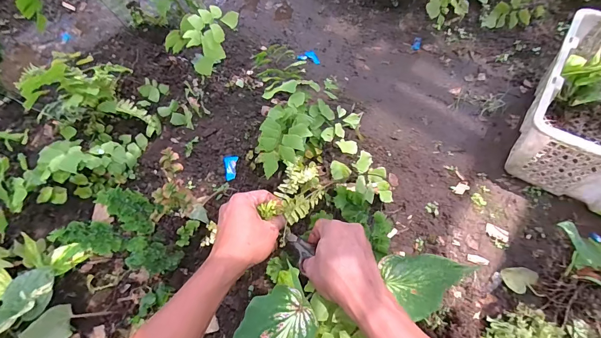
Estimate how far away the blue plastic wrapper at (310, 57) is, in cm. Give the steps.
Endpoints: (296, 56), (320, 62)
Real span: about 6.4 cm
Apparent span = sqrt((320 - 296)^2 + (62 - 56)^2) = 25 px
Focal length: about 330 px
Depth = focal length * real span / apparent span = 330 * 6.4 / 25 = 84.5 cm
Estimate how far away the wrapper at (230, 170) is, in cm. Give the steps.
Endpoints: (231, 155), (230, 180)
Real span: about 4.6 cm
Apparent span = sqrt((231 - 230)^2 + (180 - 155)^2) = 25 px
Depth = focal length * real span / apparent span = 330 * 4.6 / 25 = 60.7 cm
